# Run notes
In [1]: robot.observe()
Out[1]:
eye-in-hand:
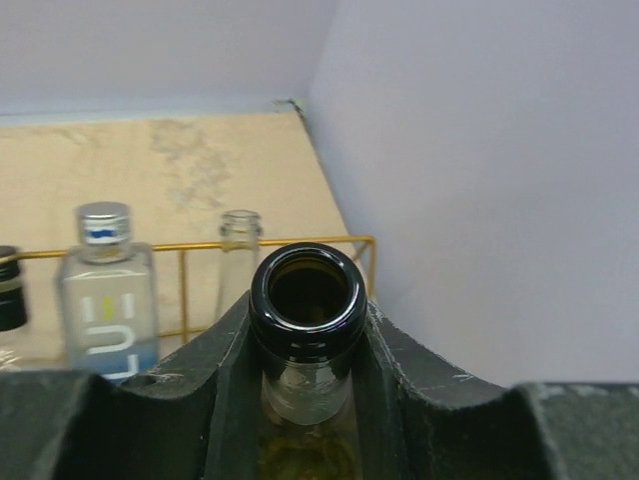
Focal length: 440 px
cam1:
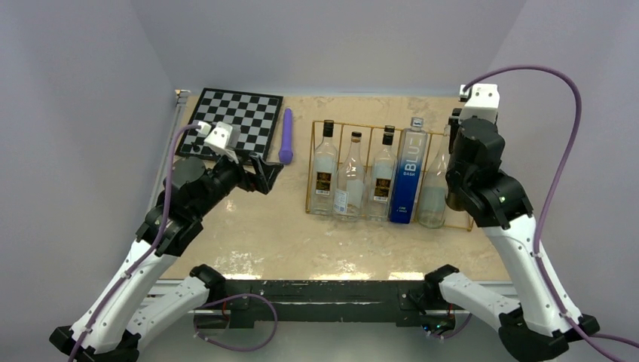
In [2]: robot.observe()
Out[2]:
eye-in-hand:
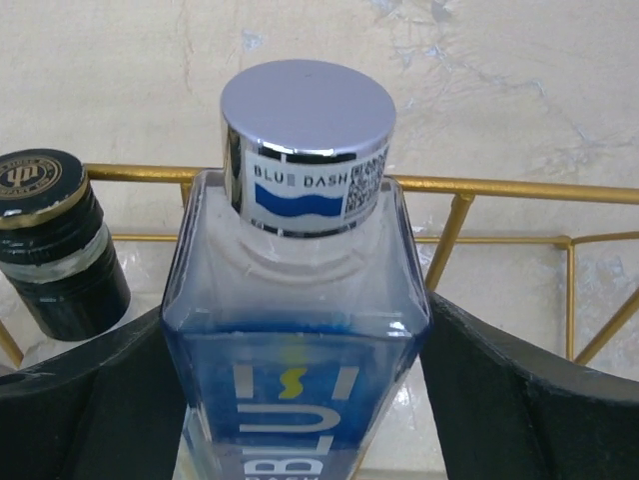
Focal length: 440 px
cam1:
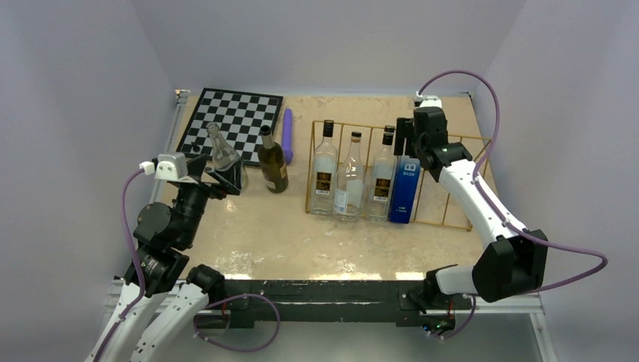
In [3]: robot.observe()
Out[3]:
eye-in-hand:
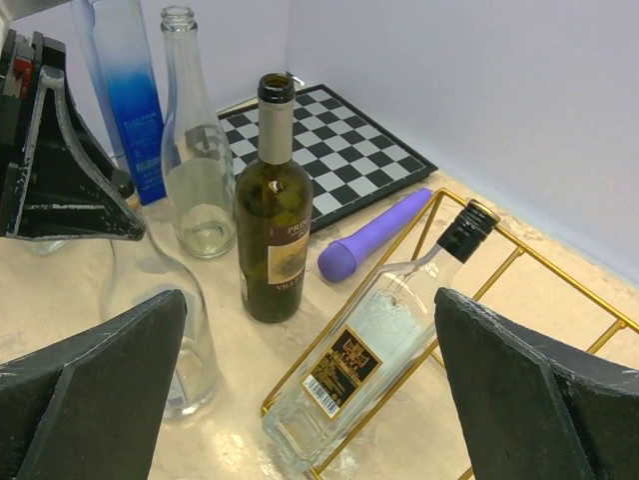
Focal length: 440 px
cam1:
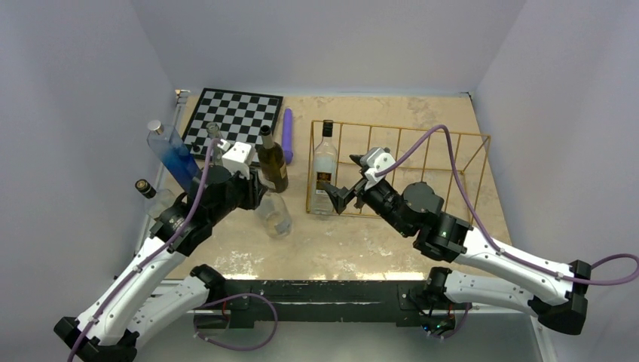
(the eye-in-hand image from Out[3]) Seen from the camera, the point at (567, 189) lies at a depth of 0.644 meters.
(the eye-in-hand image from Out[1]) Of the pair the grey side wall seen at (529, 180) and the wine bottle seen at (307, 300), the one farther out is the grey side wall.
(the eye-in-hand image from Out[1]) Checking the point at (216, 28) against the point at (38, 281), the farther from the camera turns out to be the point at (216, 28).
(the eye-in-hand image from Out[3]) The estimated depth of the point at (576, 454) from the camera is 0.073 meters.
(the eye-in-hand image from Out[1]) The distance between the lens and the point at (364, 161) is 0.627 meters.
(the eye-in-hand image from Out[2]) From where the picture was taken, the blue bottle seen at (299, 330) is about 0.088 meters away.
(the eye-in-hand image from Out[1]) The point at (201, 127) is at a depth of 0.673 meters.
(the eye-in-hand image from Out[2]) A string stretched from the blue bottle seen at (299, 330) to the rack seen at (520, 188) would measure 0.087 meters.
